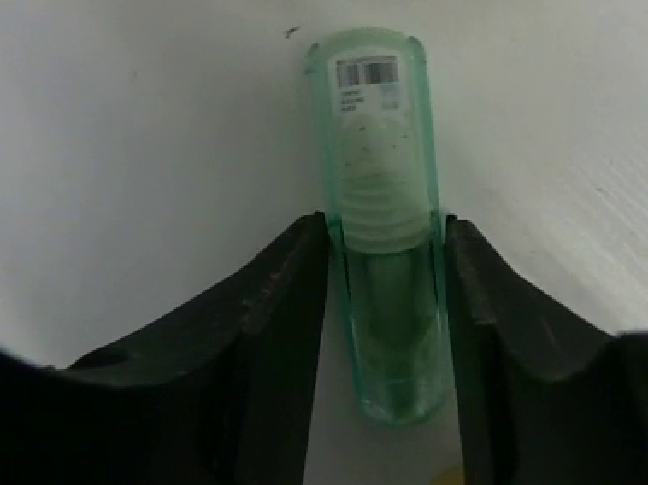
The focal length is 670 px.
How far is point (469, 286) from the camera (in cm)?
10.3
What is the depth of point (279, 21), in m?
0.161
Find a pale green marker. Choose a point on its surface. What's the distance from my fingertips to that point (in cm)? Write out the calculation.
Where the fingertips would meet: at (382, 236), depth ~ 14.9 cm
Pale green marker: at (370, 87), depth ~ 13.6 cm
Forward = object depth - fingertip depth = 13.6 - 14.9 = -1.3 cm
Right of the fingertips ~ -0.2 cm
Down from the fingertips ~ -3.2 cm
Distance = sqrt(forward**2 + right**2 + down**2) = sqrt((-1.3)**2 + (-0.2)**2 + (-3.2)**2) = 3.5 cm
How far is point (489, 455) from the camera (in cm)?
7.5
